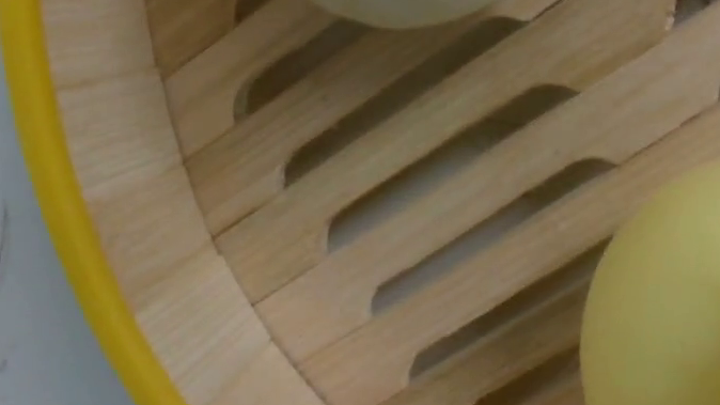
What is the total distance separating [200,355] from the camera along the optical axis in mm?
154

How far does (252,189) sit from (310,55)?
25 mm

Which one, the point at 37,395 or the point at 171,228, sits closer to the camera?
the point at 171,228

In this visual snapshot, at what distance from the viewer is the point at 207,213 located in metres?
0.169

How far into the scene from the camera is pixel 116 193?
0.493 ft

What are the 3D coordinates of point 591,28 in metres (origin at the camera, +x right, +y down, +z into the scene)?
(0.036, -0.027, 0.149)

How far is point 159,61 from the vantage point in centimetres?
16.4

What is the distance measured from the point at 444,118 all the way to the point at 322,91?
0.021 meters

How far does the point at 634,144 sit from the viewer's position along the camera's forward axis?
0.151 m

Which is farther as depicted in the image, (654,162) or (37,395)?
(37,395)

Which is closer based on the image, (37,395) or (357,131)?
(357,131)

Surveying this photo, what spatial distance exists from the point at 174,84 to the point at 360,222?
1.54 inches

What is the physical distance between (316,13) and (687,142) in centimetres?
6.3

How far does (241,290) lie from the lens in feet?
0.563

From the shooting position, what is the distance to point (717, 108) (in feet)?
0.483

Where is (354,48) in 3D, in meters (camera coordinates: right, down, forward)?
(-0.001, -0.025, 0.156)

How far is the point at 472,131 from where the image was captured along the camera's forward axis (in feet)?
0.524

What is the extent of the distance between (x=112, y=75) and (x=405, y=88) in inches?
1.83

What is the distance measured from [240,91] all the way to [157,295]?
37mm

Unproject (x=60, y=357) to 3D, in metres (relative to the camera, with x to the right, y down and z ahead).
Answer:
(-0.066, 0.034, 0.222)

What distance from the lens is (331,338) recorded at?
171 mm
